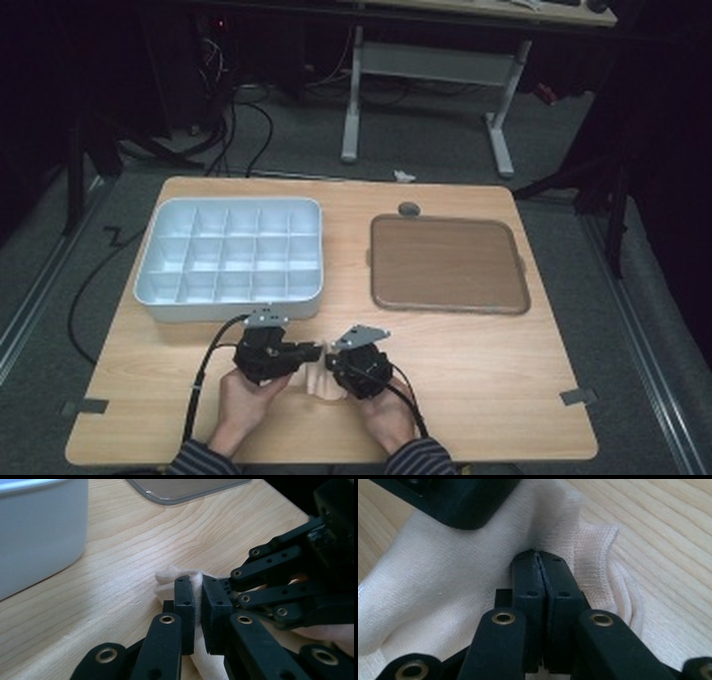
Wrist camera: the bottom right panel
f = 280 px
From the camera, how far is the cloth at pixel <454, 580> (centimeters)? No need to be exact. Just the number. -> 9
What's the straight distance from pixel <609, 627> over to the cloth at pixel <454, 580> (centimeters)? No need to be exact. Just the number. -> 5
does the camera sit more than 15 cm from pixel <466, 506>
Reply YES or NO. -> NO
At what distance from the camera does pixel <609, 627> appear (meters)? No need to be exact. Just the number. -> 0.07
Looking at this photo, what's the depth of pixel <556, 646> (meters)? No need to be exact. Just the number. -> 0.07
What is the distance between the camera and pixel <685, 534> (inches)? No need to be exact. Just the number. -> 5
